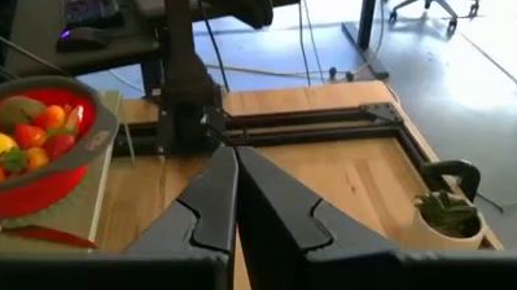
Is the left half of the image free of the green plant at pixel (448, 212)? yes
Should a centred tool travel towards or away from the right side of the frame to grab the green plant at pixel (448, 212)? towards
